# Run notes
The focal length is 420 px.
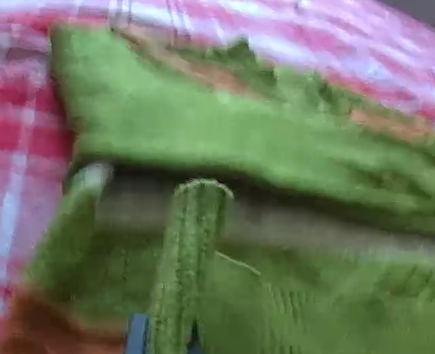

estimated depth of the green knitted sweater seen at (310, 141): 28.4 cm
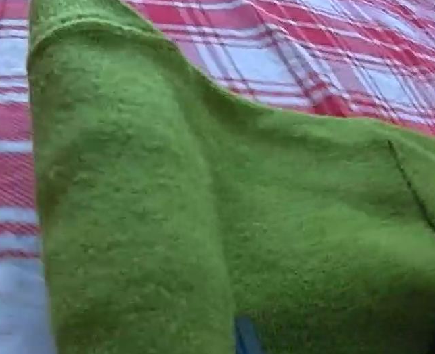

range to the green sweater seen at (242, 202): 15.4 cm
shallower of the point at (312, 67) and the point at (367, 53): The point at (312, 67)
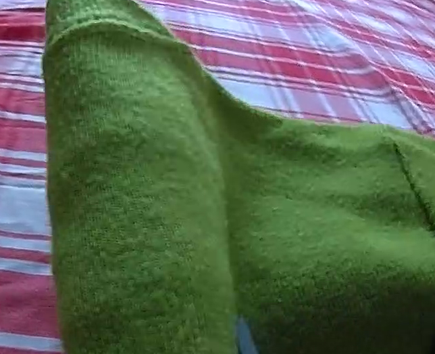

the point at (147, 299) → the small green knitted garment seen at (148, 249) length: 1.2 cm
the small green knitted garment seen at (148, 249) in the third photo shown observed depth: 9.2 cm
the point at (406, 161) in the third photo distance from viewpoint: 16.5 cm
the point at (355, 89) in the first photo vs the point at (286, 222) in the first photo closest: The point at (286, 222) in the first photo
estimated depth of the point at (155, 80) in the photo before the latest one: 13.6 cm
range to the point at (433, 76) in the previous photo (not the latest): 47.6 cm
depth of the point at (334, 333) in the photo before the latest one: 12.7 cm
